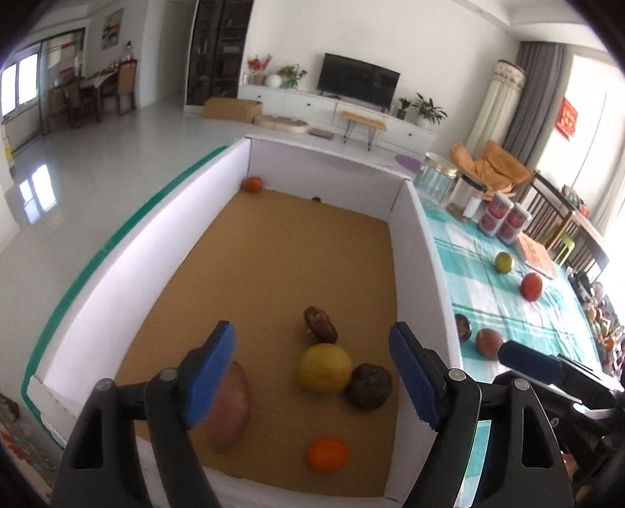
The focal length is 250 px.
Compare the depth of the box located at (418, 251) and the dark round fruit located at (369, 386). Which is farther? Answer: the box
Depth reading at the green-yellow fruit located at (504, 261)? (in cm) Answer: roughly 42.6 cm
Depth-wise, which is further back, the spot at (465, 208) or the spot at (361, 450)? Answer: the spot at (465, 208)
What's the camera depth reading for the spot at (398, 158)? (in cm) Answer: roughly 242.8 cm
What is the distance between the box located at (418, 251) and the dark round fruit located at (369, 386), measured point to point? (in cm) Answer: roughly 17.2 cm
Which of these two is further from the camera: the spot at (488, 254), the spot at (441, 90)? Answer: the spot at (441, 90)
